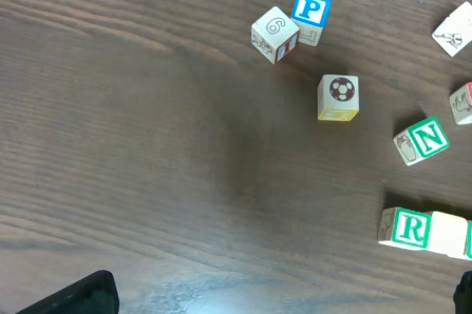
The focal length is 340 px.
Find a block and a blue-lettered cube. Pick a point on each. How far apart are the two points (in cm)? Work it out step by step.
Block: pixel (275, 32), depth ≈ 28.9 cm
Blue-lettered cube: pixel (313, 5), depth ≈ 29.6 cm
Offset in the image plane ≈ 4.2 cm
Depth offset = 29.6 − 28.9 = 0.7 cm
Distance = √(offset in the image plane² + depth offset²) = √(4.2² + 0.7²) = 4.3 cm
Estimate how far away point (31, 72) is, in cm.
29.6
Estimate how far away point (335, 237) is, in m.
0.29
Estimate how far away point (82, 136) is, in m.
0.29
